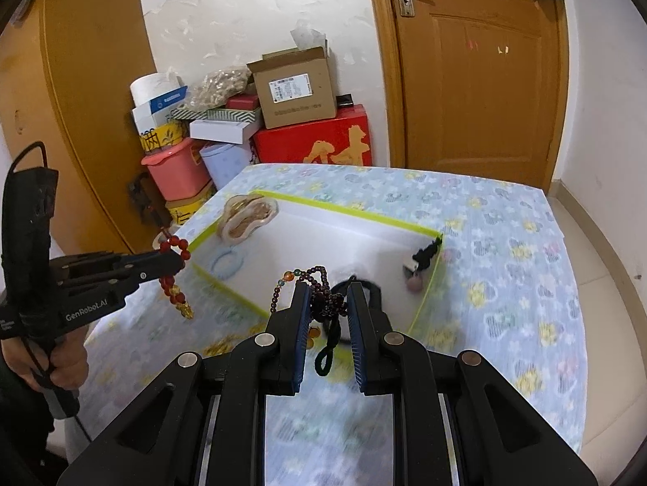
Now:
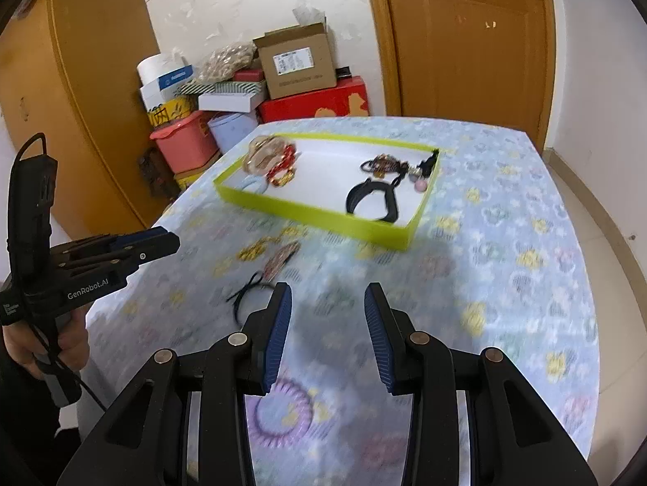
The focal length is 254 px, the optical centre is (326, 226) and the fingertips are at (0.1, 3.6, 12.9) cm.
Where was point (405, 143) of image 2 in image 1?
[401, 220]
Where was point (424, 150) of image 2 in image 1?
[423, 232]
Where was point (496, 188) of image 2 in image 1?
[505, 281]
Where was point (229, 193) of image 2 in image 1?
[198, 269]
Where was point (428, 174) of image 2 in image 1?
[426, 267]
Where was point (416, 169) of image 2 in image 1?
[412, 261]
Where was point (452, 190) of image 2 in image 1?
[454, 287]
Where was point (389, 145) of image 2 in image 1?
[383, 223]
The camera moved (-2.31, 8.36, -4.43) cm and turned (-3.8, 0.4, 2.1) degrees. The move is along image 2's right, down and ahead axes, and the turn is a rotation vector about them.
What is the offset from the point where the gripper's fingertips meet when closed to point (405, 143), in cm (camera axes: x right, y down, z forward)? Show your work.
Match in image 1: (401, 220)
Lens distortion: too large to triangulate
Depth by eye: about 30.8 cm
Right of the camera: about 10.3 cm
Down from the camera: about -10.8 cm
Offset = (right, down, depth) - fingertips = (10.3, -10.8, 30.8) - (0.1, 3.6, 12.9) = (10.2, -14.4, 17.9) cm
Would closing now pinch that exact spot? no
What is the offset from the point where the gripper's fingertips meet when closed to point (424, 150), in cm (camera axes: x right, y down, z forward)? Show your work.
Match in image 1: (423, 232)
Lens distortion: too large to triangulate
Depth by eye: about 29.7 cm
Right of the camera: about 12.5 cm
Down from the camera: about -9.7 cm
Offset = (right, down, depth) - fingertips = (12.5, -9.7, 29.7) - (0.1, 3.6, 12.9) = (12.4, -13.3, 16.8) cm
Would closing now pinch that exact spot? no
